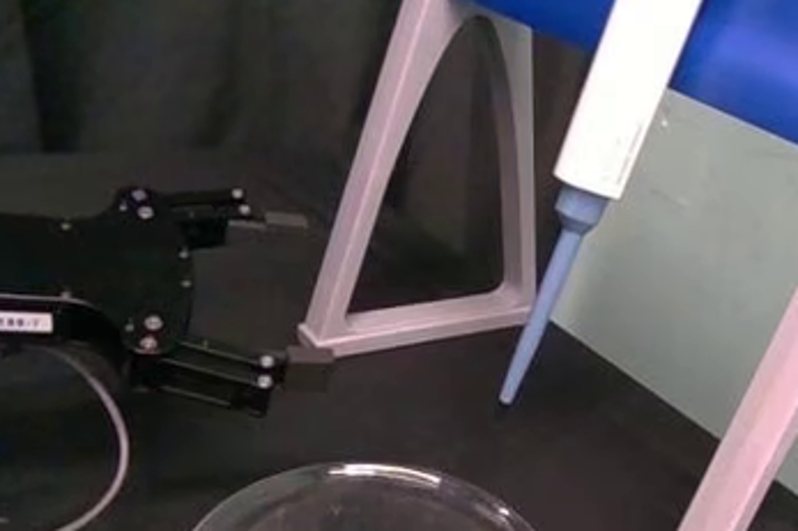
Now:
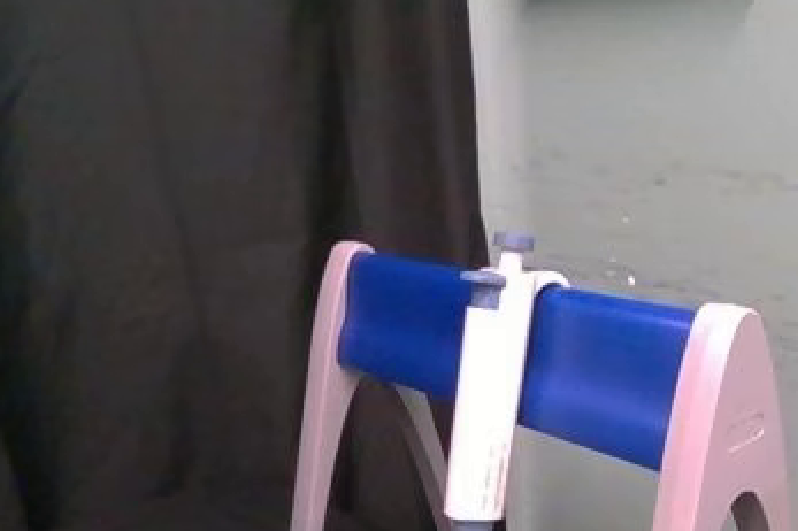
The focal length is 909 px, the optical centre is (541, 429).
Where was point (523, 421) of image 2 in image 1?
[677, 85]
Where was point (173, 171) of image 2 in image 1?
out of view
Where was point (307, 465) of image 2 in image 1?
[380, 112]
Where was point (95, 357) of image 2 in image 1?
out of view
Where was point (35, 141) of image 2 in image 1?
out of view
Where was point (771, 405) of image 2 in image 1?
out of view
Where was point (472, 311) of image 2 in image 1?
out of view
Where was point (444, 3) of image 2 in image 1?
out of view
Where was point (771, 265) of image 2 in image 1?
out of view
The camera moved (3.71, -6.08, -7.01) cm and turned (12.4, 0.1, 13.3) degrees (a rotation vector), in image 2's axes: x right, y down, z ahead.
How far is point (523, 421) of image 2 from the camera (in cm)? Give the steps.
Match in image 1: (677, 85)
Lens distortion: small
Corrected for the turn = (677, 85) rotated by (-12.4, -0.1, -13.3) degrees = (612, 274)
Disparity in y = 274 − 421 = -147 px
Pixels from centre = 274 − 429 = -155 px
Depth = (focal length × move down − pixels from centre × move ahead) ÷ disparity = (909 × (-6.08) − (-155) × (-7.01)) ÷ (-147) = (-5526.72 − 1086.55) ÷ (-147) = -6613.27 ÷ (-147) = 45.0 cm
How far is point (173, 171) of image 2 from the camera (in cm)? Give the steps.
Match in image 1: out of view, so can't triangulate
Depth ≈ 78.5 cm
